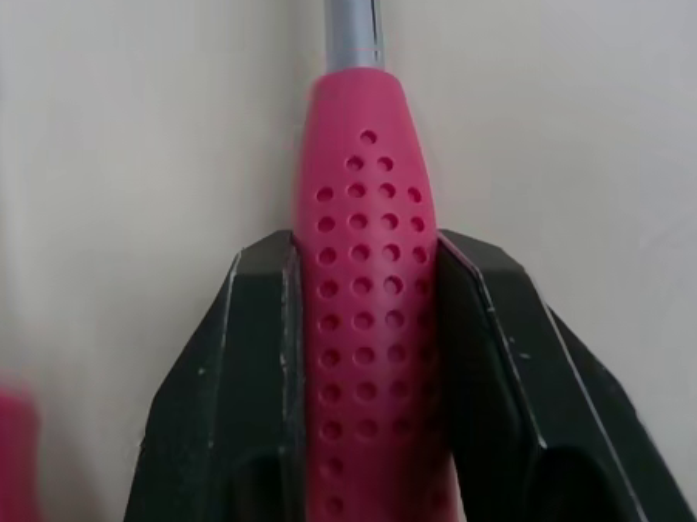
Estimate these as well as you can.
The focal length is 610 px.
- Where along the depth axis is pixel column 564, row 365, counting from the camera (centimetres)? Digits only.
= 6.3
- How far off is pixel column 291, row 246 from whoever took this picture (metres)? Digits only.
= 0.084
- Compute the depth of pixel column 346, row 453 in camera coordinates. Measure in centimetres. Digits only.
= 7.8
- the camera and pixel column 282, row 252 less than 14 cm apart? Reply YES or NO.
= YES
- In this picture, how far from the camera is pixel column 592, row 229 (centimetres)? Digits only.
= 10.3
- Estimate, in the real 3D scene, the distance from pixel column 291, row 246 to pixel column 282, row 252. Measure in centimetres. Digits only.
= 0.5
